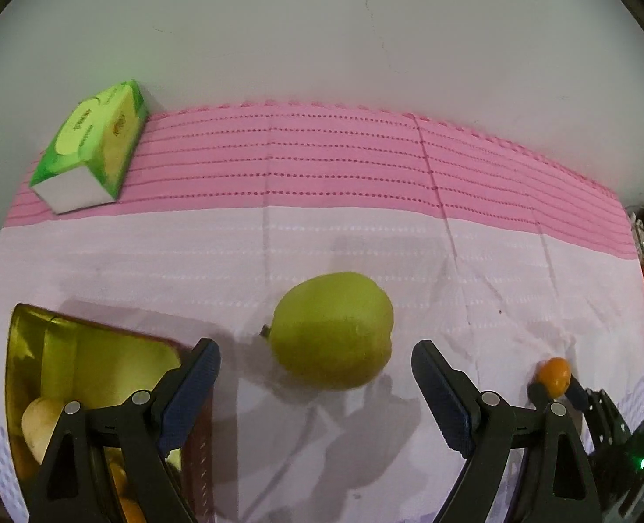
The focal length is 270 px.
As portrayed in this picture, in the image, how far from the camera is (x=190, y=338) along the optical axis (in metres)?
0.160

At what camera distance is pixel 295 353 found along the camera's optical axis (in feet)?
0.393

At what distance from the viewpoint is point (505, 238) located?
0.217 metres

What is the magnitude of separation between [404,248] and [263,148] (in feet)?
0.502

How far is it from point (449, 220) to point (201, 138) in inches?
9.81

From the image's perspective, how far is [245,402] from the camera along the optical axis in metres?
0.147

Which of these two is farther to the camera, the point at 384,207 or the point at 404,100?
the point at 404,100

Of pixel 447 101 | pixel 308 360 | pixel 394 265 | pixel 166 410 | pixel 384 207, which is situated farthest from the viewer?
pixel 447 101

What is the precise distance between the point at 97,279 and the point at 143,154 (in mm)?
140

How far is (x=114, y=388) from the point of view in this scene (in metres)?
0.136

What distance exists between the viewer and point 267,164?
0.222 m

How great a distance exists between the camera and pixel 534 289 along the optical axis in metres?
0.197

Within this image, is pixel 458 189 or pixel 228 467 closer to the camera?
pixel 228 467

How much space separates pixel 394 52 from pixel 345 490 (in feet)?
1.221

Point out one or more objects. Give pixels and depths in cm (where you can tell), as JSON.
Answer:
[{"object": "green tissue box", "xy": [95, 146]}, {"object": "gold-lined toffee box", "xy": [51, 365]}, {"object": "green pear", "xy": [334, 330], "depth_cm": 11.3}]

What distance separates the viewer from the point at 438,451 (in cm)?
14.0

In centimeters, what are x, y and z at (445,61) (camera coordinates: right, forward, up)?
(13.3, 20.6, 21.4)

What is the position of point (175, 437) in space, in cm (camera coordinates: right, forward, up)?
(-4.4, 6.1, -5.4)
